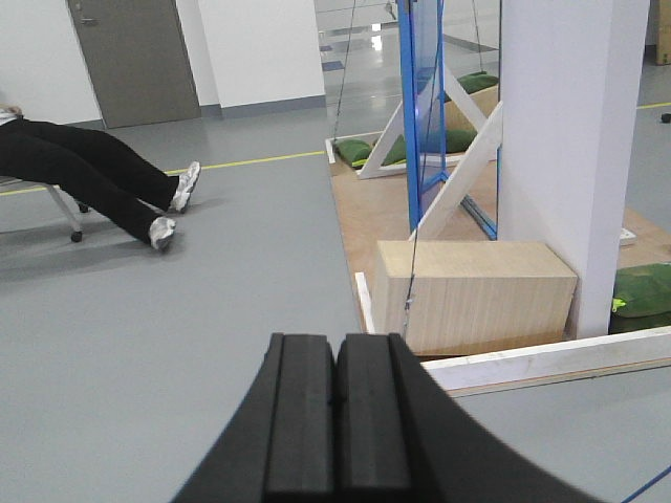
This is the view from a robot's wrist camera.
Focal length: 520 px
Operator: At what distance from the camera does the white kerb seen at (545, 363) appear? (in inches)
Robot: 52.6
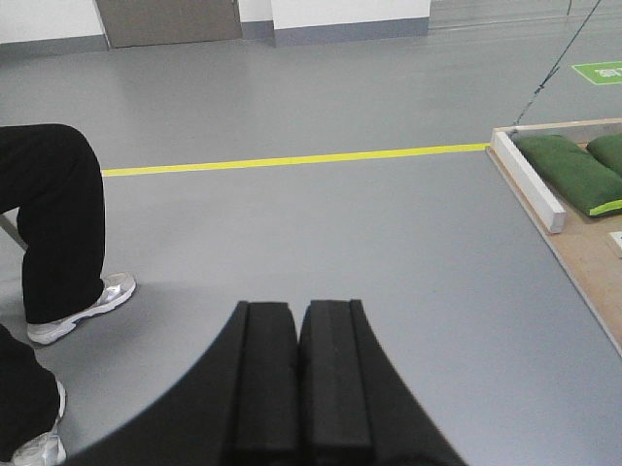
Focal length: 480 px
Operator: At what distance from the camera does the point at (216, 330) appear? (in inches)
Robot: 48.3
